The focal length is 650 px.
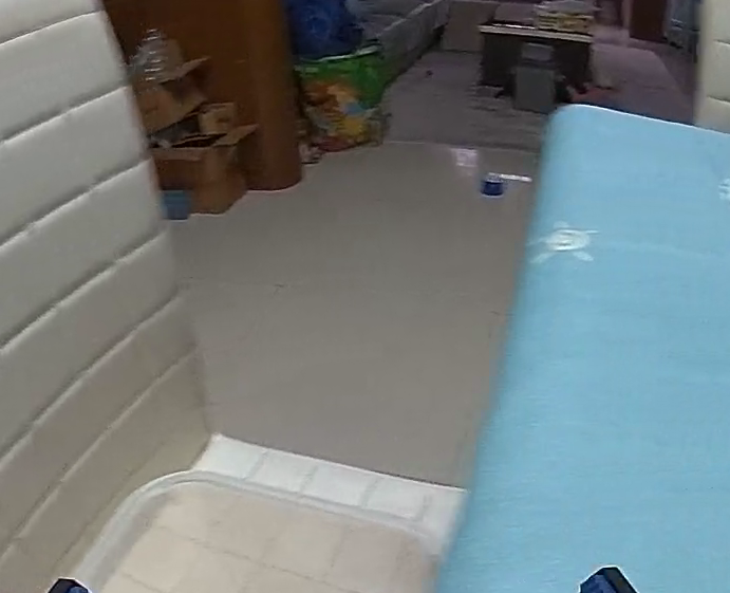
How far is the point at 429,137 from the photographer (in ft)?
9.038

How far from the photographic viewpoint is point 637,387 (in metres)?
0.257

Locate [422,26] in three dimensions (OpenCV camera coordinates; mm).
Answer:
(362, -1696, 3817)

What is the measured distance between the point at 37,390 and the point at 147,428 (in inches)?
5.74

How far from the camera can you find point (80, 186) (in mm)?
446

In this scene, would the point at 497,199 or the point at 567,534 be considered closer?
the point at 567,534

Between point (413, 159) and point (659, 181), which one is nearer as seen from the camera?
point (659, 181)

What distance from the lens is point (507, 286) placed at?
5.725 ft

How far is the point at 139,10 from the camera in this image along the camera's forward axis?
6.807 ft

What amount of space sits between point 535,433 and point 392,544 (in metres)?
0.182

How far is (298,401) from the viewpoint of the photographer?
55.15 inches

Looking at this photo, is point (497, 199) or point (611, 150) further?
point (497, 199)

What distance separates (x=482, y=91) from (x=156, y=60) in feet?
6.234

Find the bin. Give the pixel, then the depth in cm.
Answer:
(231, 544), 46.4 cm

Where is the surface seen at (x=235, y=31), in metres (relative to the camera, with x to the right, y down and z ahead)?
(-0.424, -0.913, 2.053)

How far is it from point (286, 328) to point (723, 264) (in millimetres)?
1349

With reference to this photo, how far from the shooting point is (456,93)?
335.4cm

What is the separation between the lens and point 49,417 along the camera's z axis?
1.452 feet
